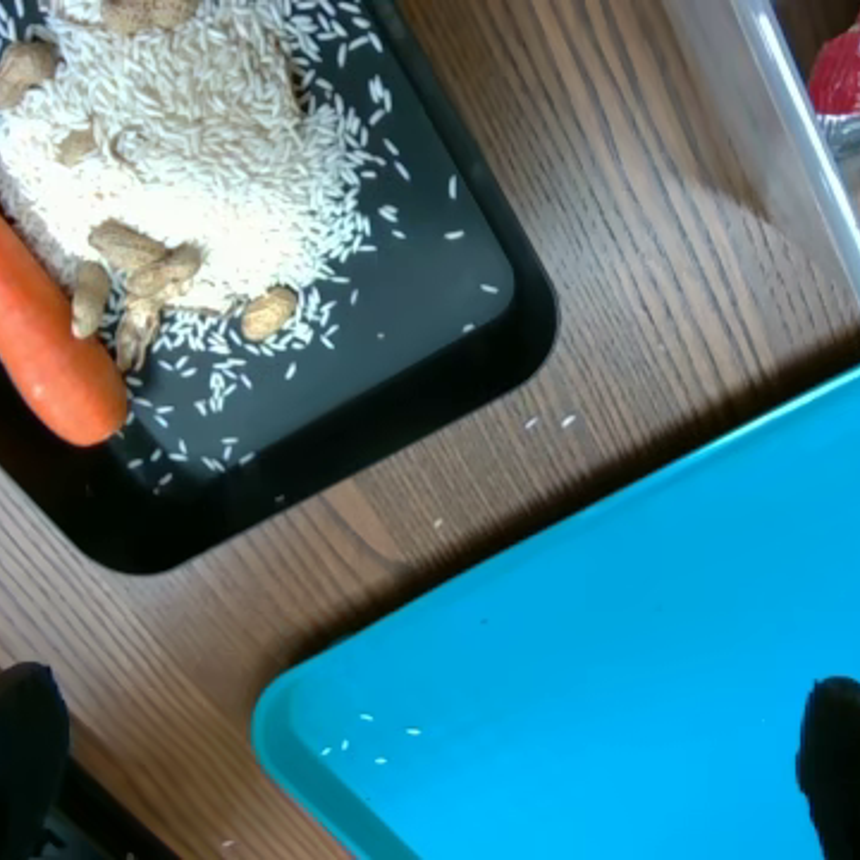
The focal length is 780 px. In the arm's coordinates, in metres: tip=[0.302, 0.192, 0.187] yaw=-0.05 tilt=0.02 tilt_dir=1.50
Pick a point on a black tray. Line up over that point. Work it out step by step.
Black tray: pixel (440, 342)
Spot straight below the gripper: (433, 292)
Offset right in the image ≈ 0.003 m
Offset up in the image ≈ -0.019 m
Image right, in the arm's axes = (cos(yaw), sin(yaw)) = (cos(-0.05), sin(-0.05)) = (0.999, -0.050)
Image up, in the arm's axes = (-sin(yaw), cos(yaw)) = (0.050, 0.999)
Move = offset right * image right + offset up * image up = 0.003 * (0.999, -0.050) + (-0.019) * (0.050, 0.999) = (0.002, -0.019) m
Goal = tip + move = (0.302, 0.192) + (0.002, -0.019) = (0.304, 0.173) m
Length of the move = sqrt(0.002^2 + (-0.019)^2) = 0.019 m
Lined up before moving (within 0.02 m)? 0.019 < 0.02, so yes
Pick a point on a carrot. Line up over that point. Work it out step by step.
Carrot: pixel (58, 366)
Spot straight below the gripper: (433, 292)
Offset right in the image ≈ -0.123 m
Offset up in the image ≈ -0.020 m
Image right, in the arm's axes = (cos(yaw), sin(yaw)) = (cos(-0.05), sin(-0.05)) = (0.999, -0.050)
Image up, in the arm's axes = (-sin(yaw), cos(yaw)) = (0.050, 0.999)
Move = offset right * image right + offset up * image up = -0.123 * (0.999, -0.050) + (-0.020) * (0.050, 0.999) = (-0.124, -0.014) m
Goal = tip + move = (0.302, 0.192) + (-0.124, -0.014) = (0.178, 0.178) m
Length of the move = sqrt((-0.124)^2 + (-0.014)^2) = 0.125 m
Lined up before moving (within 0.02 m)? 0.125 >= 0.02, so no
